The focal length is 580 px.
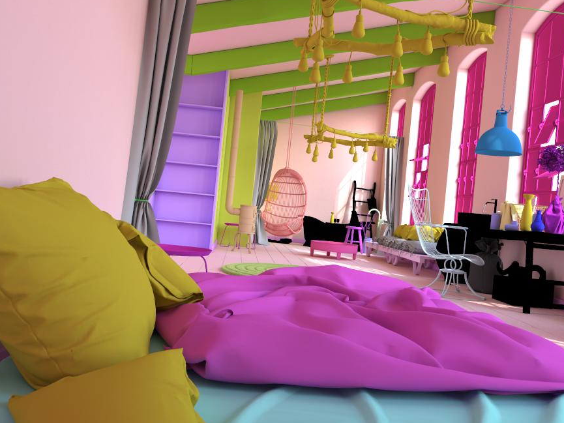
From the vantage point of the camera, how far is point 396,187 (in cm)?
1305

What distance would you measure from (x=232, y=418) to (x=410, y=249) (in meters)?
8.17

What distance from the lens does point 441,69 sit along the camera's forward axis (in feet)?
15.9

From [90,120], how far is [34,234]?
195 centimetres

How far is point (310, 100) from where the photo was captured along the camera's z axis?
41.5ft

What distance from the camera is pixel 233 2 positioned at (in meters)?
6.47

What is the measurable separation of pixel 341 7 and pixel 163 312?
16.7 feet

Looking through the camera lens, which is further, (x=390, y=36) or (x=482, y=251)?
(x=390, y=36)

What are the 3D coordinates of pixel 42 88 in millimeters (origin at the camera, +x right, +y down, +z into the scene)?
(-1053, -542, 2534)

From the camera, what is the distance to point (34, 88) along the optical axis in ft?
7.99

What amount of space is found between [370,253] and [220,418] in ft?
39.0

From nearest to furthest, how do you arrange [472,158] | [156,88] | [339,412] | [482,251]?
1. [339,412]
2. [156,88]
3. [482,251]
4. [472,158]

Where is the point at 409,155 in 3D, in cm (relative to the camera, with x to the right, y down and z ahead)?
(282, -124, 1278)

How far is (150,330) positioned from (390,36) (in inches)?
302

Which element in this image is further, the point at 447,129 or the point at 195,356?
the point at 447,129

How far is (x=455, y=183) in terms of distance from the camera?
10.2 metres

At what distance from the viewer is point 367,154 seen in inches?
590

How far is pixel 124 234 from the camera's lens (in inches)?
88.5

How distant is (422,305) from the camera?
229cm

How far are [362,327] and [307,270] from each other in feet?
4.09

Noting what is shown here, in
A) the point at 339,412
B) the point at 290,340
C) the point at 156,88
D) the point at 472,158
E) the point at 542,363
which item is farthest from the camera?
the point at 472,158

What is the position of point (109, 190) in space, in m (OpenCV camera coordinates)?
(-1.20, -0.14, 4.01)

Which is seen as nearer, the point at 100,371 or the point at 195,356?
the point at 100,371
